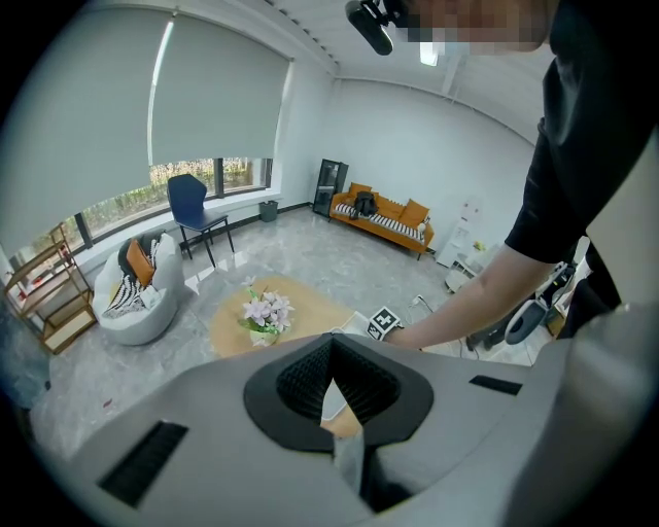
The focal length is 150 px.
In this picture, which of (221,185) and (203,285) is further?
(221,185)

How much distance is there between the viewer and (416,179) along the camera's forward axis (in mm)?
2382

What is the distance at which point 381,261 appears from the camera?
2.116 m

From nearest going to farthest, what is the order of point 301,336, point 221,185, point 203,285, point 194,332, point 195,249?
point 301,336, point 194,332, point 203,285, point 195,249, point 221,185

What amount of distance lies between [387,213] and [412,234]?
0.615 meters

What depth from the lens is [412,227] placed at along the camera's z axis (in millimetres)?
2524

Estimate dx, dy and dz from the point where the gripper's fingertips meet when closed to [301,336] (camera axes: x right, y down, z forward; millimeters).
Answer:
(-126, 257, 478)

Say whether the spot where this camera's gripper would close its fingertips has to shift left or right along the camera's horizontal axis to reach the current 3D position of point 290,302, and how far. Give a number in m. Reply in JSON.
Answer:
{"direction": "left", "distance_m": 0.196}

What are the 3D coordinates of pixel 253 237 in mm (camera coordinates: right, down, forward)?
(-1034, -303, 1972)

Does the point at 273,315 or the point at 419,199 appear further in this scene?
the point at 419,199

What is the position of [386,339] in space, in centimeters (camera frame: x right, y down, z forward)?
(16.2, 22.9, 40.3)

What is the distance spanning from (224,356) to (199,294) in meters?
0.998

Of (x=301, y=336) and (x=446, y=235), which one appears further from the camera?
(x=446, y=235)

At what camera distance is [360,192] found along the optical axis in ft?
8.047

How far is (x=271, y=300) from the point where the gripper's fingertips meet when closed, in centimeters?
44.7

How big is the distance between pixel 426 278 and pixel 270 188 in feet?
9.743

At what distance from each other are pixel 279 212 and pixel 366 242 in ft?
5.476

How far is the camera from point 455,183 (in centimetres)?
208.4

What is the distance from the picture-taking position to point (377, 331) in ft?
1.368

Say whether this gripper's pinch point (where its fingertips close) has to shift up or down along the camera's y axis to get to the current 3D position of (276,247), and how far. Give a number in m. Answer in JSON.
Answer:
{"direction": "up", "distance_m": 0.204}

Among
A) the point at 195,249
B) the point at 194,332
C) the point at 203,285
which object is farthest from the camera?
the point at 195,249

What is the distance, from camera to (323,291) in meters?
1.445

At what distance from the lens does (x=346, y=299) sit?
1425 millimetres

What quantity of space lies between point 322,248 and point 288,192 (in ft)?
4.772

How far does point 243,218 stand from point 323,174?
1.660m

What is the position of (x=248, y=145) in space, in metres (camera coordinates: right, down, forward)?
(-1.139, -1.596, 1.740)

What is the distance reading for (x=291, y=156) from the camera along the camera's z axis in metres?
2.354
